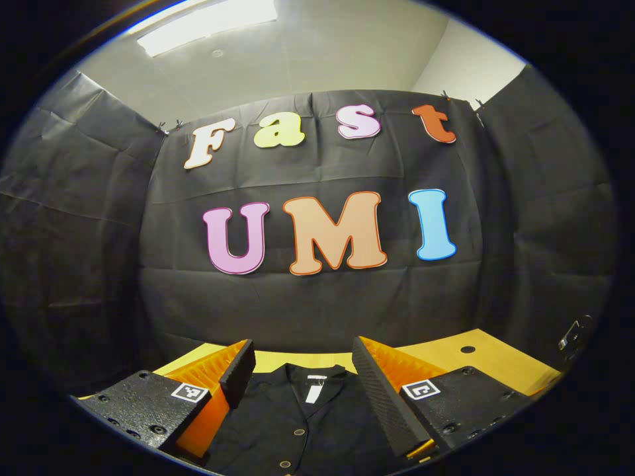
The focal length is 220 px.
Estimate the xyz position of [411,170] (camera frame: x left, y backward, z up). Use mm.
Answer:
(-356, -697, 288)

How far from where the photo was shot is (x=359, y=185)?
2.332ft

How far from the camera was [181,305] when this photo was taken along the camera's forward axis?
71.7cm

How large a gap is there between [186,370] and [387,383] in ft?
0.345

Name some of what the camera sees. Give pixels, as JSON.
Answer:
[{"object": "yellow wooden counter", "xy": [494, 360]}]

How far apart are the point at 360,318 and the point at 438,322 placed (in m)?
0.299

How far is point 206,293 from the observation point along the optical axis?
0.719m

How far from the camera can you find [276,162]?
2.525 feet

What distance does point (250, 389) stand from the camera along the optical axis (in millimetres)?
386

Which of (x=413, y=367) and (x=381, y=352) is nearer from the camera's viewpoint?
(x=413, y=367)

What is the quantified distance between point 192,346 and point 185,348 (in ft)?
0.187

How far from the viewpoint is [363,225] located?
0.685 meters

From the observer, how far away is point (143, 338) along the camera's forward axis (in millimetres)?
653

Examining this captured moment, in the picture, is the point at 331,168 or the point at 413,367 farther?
the point at 331,168

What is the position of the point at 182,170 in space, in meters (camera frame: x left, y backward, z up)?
(0.660, -0.832, 0.389)

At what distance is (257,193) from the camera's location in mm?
759

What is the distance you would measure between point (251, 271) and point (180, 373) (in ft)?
2.214

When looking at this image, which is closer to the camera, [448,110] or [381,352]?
[381,352]
